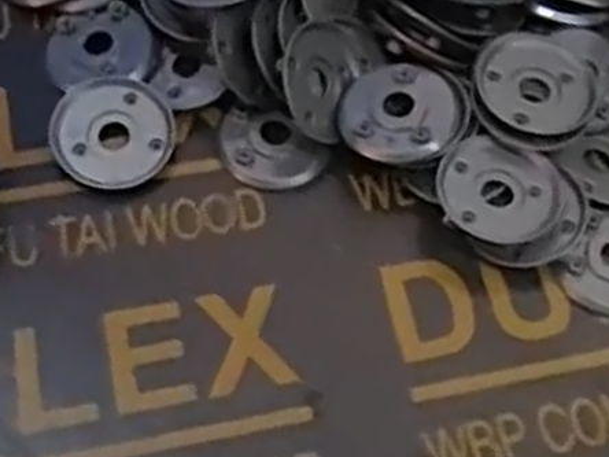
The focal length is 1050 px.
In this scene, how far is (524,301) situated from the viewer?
363 mm

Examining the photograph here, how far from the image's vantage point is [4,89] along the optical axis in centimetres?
38.9

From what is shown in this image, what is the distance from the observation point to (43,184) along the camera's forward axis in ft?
1.210

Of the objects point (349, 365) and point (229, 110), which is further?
point (229, 110)

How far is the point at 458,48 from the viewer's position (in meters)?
0.385

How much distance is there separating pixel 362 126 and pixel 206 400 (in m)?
0.109

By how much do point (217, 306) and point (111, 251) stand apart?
0.139 ft

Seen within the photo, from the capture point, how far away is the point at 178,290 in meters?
0.355

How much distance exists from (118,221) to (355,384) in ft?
0.328

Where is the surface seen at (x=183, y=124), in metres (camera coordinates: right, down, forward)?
(-0.045, -0.038, 0.386)

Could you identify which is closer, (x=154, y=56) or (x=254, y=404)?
(x=254, y=404)

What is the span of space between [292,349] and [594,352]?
0.103 meters

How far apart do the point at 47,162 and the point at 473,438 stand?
17.6 cm

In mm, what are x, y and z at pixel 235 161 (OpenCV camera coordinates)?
(-25, -24, 381)

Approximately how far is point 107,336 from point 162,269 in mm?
31

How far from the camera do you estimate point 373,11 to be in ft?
1.296

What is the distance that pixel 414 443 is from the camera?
336 mm

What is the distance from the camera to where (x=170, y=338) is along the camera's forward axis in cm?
34.6

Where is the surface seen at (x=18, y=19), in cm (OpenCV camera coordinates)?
(-11.0, -8.0, 40.5)

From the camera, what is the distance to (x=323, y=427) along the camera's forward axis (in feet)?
1.103

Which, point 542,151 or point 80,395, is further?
point 542,151
